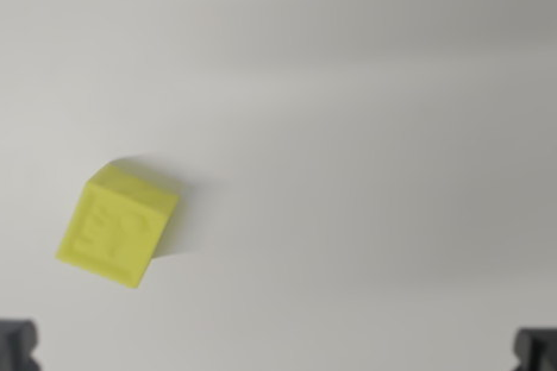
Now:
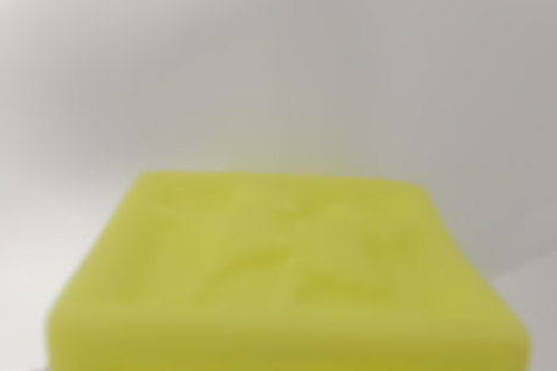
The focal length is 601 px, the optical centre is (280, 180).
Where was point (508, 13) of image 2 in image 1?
[223, 165]
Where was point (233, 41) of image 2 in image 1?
[140, 141]
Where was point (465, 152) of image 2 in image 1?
[199, 201]
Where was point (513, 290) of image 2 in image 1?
[201, 253]
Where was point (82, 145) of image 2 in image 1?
[80, 153]
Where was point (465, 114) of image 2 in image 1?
[202, 190]
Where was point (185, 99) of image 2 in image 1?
[118, 151]
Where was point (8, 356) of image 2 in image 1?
[20, 212]
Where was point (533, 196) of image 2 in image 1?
[216, 223]
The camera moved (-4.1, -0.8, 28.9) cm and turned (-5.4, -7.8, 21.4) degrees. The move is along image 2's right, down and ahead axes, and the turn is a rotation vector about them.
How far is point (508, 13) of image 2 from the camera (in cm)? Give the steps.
Match in image 1: (223, 165)
Lens distortion: small
Without the rotation = (223, 165) rotated by (5.4, 7.8, -21.4) degrees = (291, 116)
Disparity in x = 291 - 508 = -217 px
Pixels from centre = 291 - 280 = 11 px
Depth = (focal length · move right - pixels from centre · move ahead) / disparity = (601 · (-4.1) - 11 · 28.9) / (-217) = (-2464.1 - 317.9) / (-217) = -2782 / (-217) = 12.8 cm
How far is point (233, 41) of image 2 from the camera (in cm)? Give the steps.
Match in image 1: (140, 141)
Lens distortion: small
Without the rotation = (140, 141) rotated by (5.4, 7.8, -21.4) degrees = (207, 125)
Disparity in y = 125 - 41 = 84 px
Pixels from centre = 125 - 180 = -55 px
Depth = (focal length · move down - pixels from centre · move ahead) / disparity = (601 · (-0.8) - (-55) · 28.9) / 84 = (-480.8 - (-1589.5)) / 84 = 1108.7 / 84 = 13.2 cm
